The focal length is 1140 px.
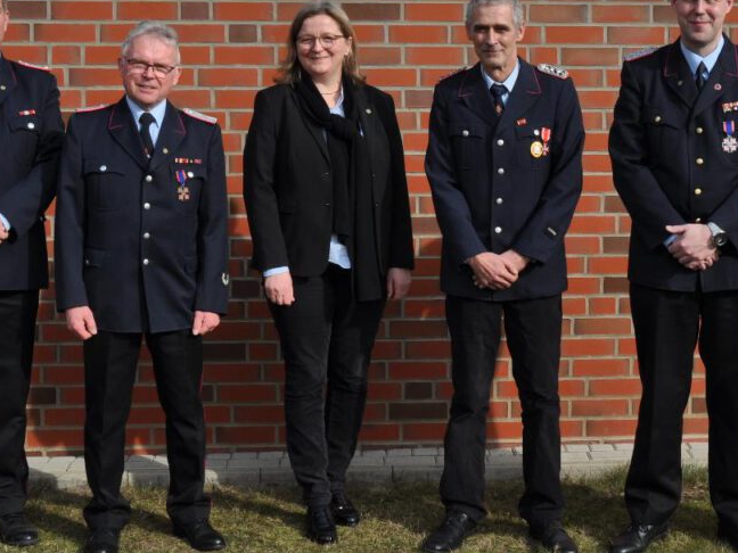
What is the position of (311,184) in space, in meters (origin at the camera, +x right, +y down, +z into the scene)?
(-0.21, -0.33, 4.08)

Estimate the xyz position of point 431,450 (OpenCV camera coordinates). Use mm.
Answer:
(282, 787, 5156)

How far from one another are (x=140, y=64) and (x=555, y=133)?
1.45 metres

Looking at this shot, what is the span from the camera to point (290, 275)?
13.4ft

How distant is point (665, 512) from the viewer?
4053 millimetres

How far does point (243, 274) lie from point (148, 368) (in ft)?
1.99

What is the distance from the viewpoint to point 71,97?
16.2ft

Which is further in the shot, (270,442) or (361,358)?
(270,442)

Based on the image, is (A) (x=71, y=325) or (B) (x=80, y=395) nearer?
(A) (x=71, y=325)

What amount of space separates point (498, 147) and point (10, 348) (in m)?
1.90

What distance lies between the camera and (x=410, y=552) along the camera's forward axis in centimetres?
404

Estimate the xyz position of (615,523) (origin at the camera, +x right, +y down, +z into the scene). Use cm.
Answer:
(94, 94, 431)

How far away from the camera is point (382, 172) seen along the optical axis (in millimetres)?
4177

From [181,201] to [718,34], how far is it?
1950 millimetres

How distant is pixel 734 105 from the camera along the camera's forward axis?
12.4 feet

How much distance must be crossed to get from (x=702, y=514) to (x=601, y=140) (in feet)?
5.49

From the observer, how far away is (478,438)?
4.09 meters

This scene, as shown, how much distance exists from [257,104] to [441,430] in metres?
1.85

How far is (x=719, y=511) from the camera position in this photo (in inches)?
158

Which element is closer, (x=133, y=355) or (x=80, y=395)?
(x=133, y=355)

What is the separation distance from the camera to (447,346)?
5131mm
